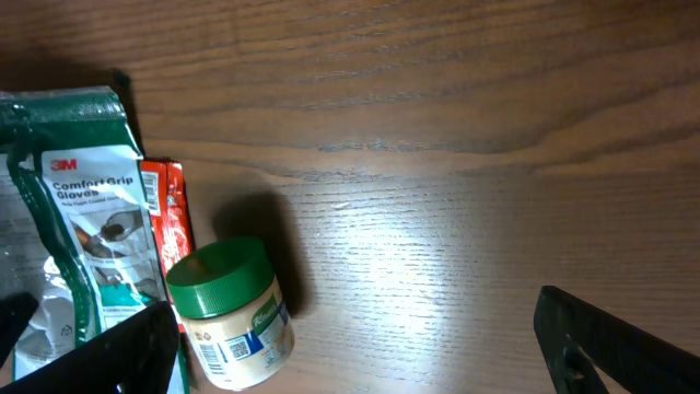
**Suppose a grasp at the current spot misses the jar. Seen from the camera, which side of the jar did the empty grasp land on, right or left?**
right

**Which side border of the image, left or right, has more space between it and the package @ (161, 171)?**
right

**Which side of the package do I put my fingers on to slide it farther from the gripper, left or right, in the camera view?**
right

